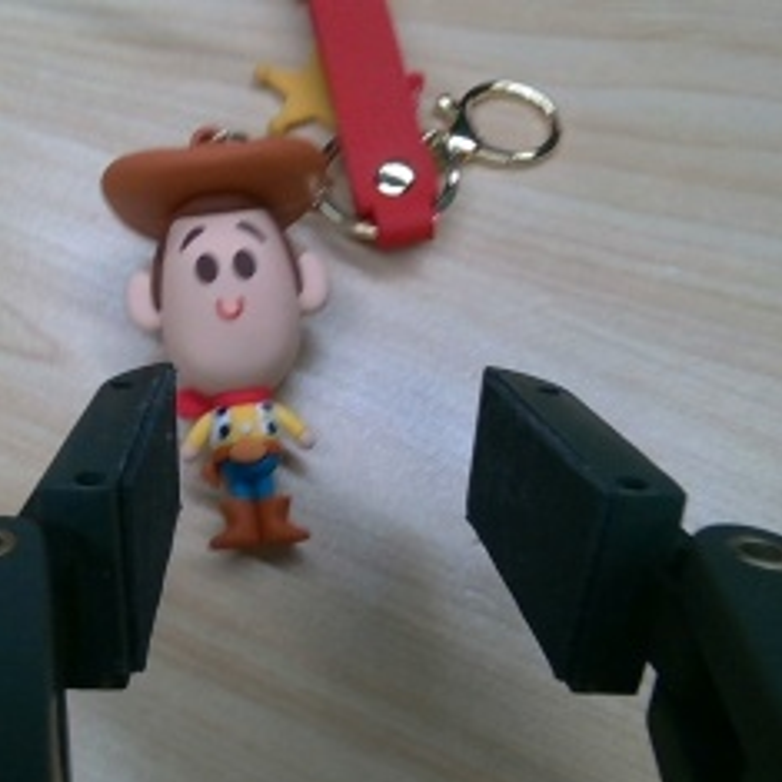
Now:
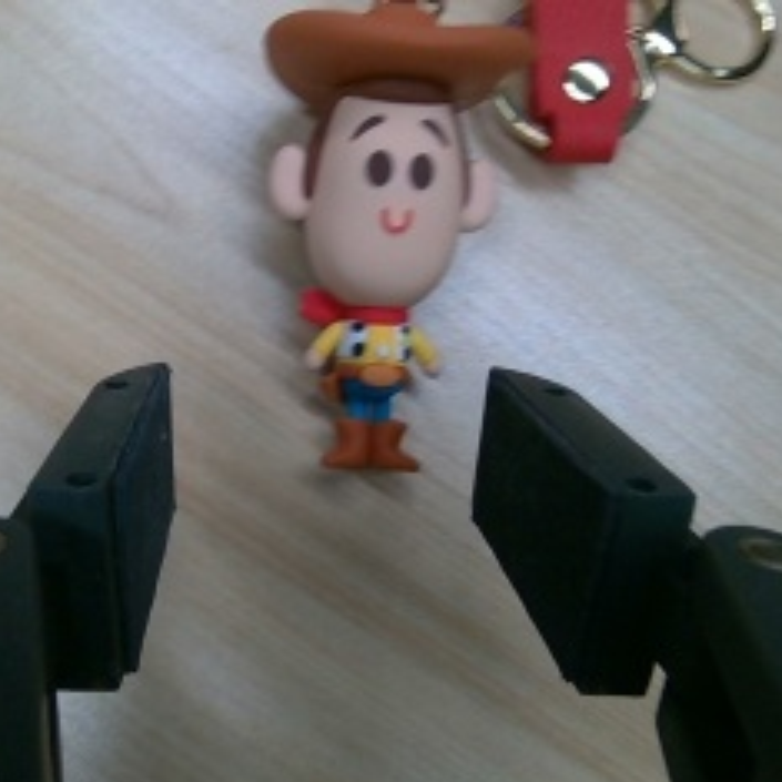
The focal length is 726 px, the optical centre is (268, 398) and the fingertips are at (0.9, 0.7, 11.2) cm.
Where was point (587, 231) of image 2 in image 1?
[436, 301]
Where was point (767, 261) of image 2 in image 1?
[611, 295]
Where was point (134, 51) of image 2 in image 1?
[14, 233]
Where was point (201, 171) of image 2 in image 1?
[79, 315]
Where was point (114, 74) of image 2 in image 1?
out of view
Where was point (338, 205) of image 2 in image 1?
[180, 308]
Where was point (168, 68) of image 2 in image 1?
[44, 241]
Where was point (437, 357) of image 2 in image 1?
[309, 430]
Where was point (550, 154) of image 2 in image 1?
[381, 243]
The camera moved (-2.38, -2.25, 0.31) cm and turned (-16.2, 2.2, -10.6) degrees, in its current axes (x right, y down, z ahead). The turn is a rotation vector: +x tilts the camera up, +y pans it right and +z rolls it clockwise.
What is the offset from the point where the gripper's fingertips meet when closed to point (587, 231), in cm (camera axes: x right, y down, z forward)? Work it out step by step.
Same point in image 1: (436, 301)
Lens distortion: small
Corrected for the turn = (436, 301) rotated by (16.2, -2.2, 10.6) degrees = (454, 115)
Shift in x = 454 − 587 = -133 px
Pixels from centre = 454 − 268 = 186 px
Depth = (focal length × move right − pixels from centre × move ahead) ÷ shift = (726 × (-2.38) − 186 × 0.31) ÷ (-133) = (-1727.88 − 57.66) ÷ (-133) = -1785.54 ÷ (-133) = 13.4 cm
Right of the camera = (x − centre x) × depth ÷ focal length = (587 − 268) × 13.4 ÷ 726 = 5.9 cm
Down from the camera = (y − centre y) × depth ÷ focal length = (231 − 398) × 13.4 ÷ 726 = -3.1 cm
From the fingertips = (right, down, depth) − fingertips = (5.9, -3.1, 13.4) − (0.9, 0.7, 11.2) = (5.0, -3.8, 2.2) cm
Would closing now pinch that exact spot? no
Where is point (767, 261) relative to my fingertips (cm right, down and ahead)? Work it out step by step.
Same point in image 1: (611, 295)
Lens distortion: small
Corrected for the turn = (611, 295) rotated by (16.2, -2.2, 10.6) degrees = (634, 145)
Shift in x = 634 − 767 = -133 px
Pixels from centre = 634 − 268 = 366 px
Depth = (focal length × move right − pixels from centre × move ahead) ÷ shift = (726 × (-2.38) − 366 × 0.31) ÷ (-133) = (-1727.88 − 113.46) ÷ (-133) = -1841.34 ÷ (-133) = 13.8 cm
Right of the camera = (x − centre x) × depth ÷ focal length = (767 − 268) × 13.8 ÷ 726 = 9.5 cm
Down from the camera = (y − centre y) × depth ÷ focal length = (261 − 398) × 13.8 ÷ 726 = -2.6 cm
From the fingertips = (right, down, depth) − fingertips = (9.5, -2.6, 13.8) − (0.9, 0.7, 11.2) = (8.6, -3.3, 2.6) cm
Would closing now pinch that exact spot? no
